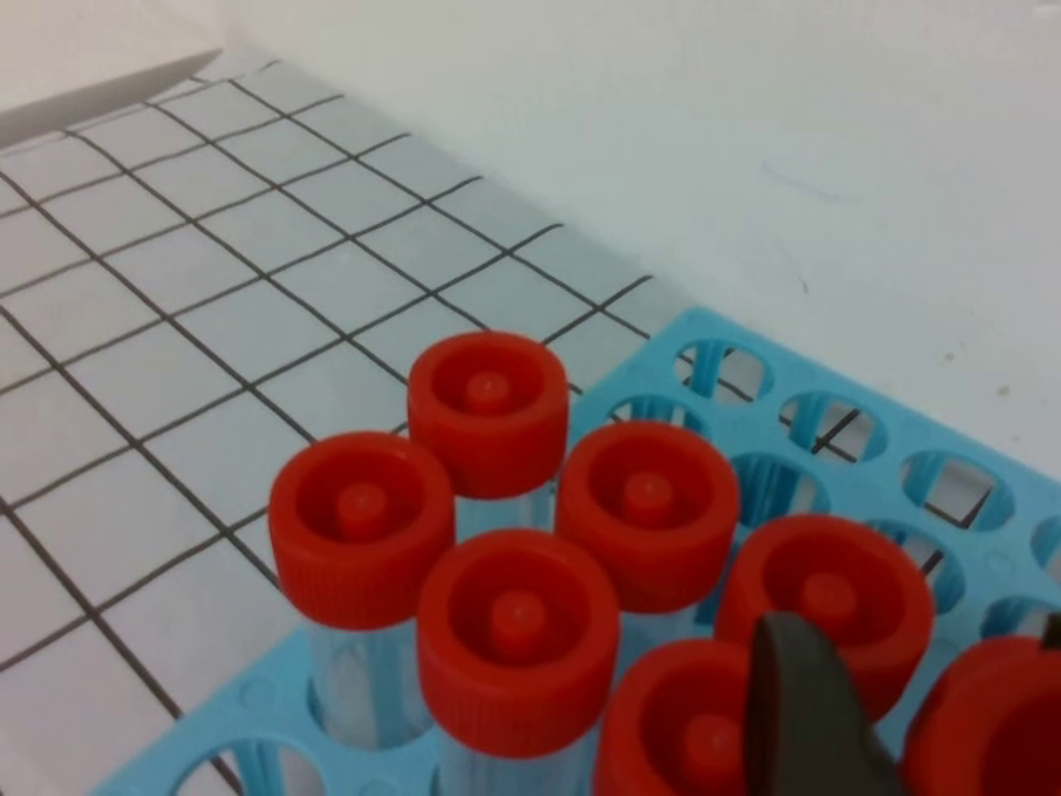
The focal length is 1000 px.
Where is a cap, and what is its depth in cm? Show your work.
Position in the image: (518, 617)
Endpoints: (518, 529), (518, 757)
Span in pixels = 757 − 529 = 228 px
True span ≈ 3.2 cm
Depth = focal length × true span ÷ span in pixels = 1000 × 3.2 ÷ 228 = 14.0 cm
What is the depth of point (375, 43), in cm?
42.9
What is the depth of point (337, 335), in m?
0.345
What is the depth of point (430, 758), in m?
0.174
